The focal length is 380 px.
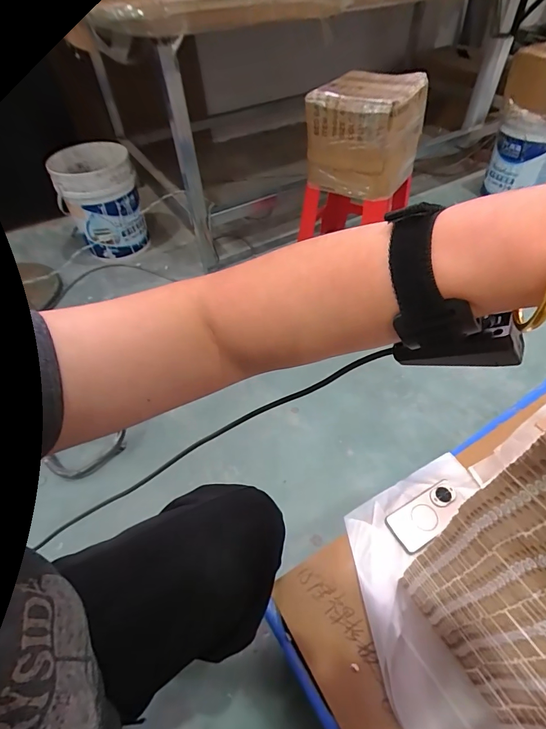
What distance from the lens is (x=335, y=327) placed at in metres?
0.217

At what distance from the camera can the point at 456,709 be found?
1.955 feet

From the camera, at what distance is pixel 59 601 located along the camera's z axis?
0.262 metres

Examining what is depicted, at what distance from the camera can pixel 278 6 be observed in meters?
1.017

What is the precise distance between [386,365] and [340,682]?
33.69 inches

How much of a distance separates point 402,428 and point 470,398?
246 mm

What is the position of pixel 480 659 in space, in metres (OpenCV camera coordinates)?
(0.302, 0.430, 0.555)

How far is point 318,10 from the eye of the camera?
3.680ft

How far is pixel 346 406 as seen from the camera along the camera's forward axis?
1.123 metres

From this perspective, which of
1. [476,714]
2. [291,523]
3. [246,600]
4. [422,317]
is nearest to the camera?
[422,317]

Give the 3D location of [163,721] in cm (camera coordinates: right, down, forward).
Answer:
(-20.2, 65.9, 70.4)

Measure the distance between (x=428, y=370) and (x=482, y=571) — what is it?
0.854 meters

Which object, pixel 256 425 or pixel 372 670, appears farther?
pixel 256 425

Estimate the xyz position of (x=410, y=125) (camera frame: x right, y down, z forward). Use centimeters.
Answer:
(41.3, -71.6, 114.5)

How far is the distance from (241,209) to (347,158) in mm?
426

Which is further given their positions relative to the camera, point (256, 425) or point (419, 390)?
point (419, 390)

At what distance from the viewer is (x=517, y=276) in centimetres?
15.1

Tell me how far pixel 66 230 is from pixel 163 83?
1.069 metres

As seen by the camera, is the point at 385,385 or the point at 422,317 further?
the point at 385,385

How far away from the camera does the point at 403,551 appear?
2.373 feet

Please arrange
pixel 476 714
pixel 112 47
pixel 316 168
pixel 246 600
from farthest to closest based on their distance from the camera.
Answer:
1. pixel 316 168
2. pixel 112 47
3. pixel 476 714
4. pixel 246 600

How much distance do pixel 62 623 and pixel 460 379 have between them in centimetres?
119.8

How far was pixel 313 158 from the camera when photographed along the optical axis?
125.0 cm
